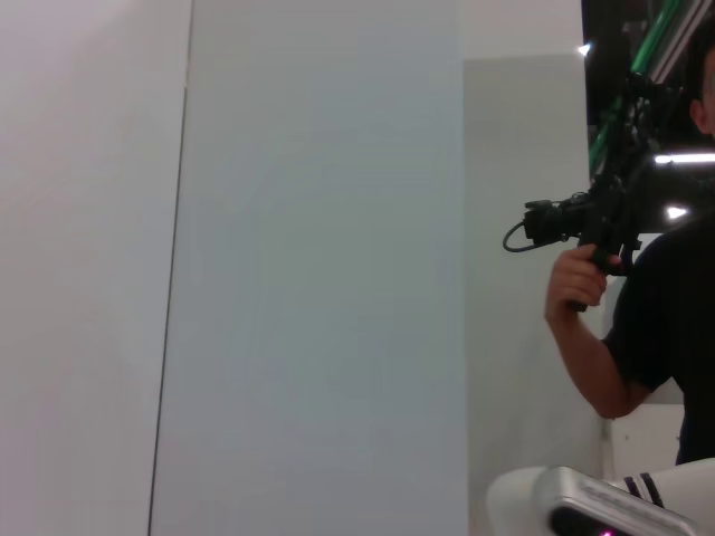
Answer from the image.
[request] The spot at (277, 410) and the spot at (92, 60): which of them is farther from the lens?
[reply] The more distant is the spot at (277, 410).
[request] the camera and the spot at (374, 271) less than 200cm apart?
[reply] yes
[request] How far off is the spot at (266, 217) from whoever took this picture?
[reply] 84.5cm.
